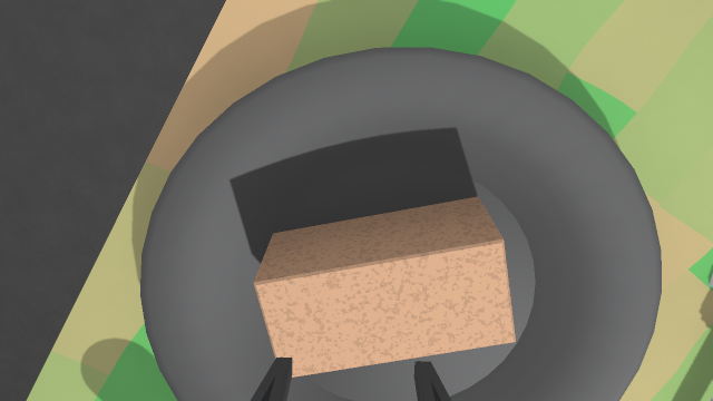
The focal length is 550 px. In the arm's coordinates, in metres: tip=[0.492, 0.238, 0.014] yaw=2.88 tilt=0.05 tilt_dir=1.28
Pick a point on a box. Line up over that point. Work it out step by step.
Box: at (387, 287)
Spot straight below the gripper: (356, 266)
Offset right in the image ~ 0.010 m
Offset up in the image ~ -0.007 m
Image right, in the arm's axes = (cos(yaw), sin(yaw)) = (cos(2.88), sin(2.88)) = (-0.966, 0.259)
Image up, in the arm's axes = (-sin(yaw), cos(yaw)) = (-0.259, -0.966)
Move = offset right * image right + offset up * image up = 0.010 * (-0.966, 0.259) + (-0.007) * (-0.259, -0.966) = (-0.008, 0.009) m
Goal = tip + move = (0.492, 0.238) + (-0.008, 0.009) = (0.484, 0.247) m
Distance to move = sqrt((-0.008)**2 + 0.009**2) = 0.012 m
Already lined up (within 0.02 m)? 0.012 < 0.02, so yes
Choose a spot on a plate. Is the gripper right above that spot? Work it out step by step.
Plate: at (396, 160)
Spot straight below the gripper: (356, 266)
Offset right in the image ~ 0.014 m
Offset up in the image ~ 0.024 m
Image right, in the arm's axes = (cos(yaw), sin(yaw)) = (cos(2.88), sin(2.88)) = (-0.966, 0.259)
Image up, in the arm's axes = (-sin(yaw), cos(yaw)) = (-0.259, -0.966)
Move = offset right * image right + offset up * image up = 0.014 * (-0.966, 0.259) + 0.024 * (-0.259, -0.966) = (-0.020, -0.020) m
Goal = tip + move = (0.492, 0.238) + (-0.020, -0.020) = (0.472, 0.218) m
Distance to move = sqrt((-0.020)**2 + (-0.020)**2) = 0.028 m
Lined up (within 0.02 m)? 0.028 >= 0.02, so no
